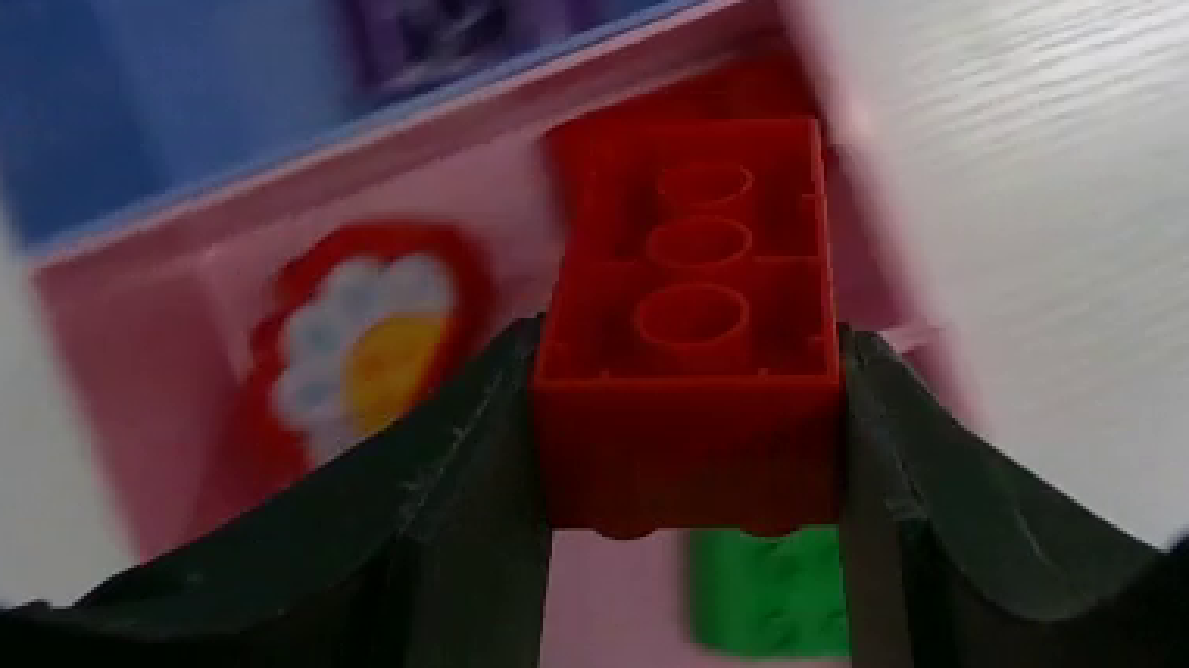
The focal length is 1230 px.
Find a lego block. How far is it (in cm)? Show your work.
Position in the image: (688, 382)
Opposite edges: (547, 327), (834, 327)
Size in pixels = 834 - 547 = 287 px
True size ≈ 3.1 cm
Distance = focal length × true size / size in pixels = 1230 × 3.1 / 287 = 13.3 cm
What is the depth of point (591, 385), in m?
0.123
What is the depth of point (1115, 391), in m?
0.306
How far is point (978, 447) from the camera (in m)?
0.100
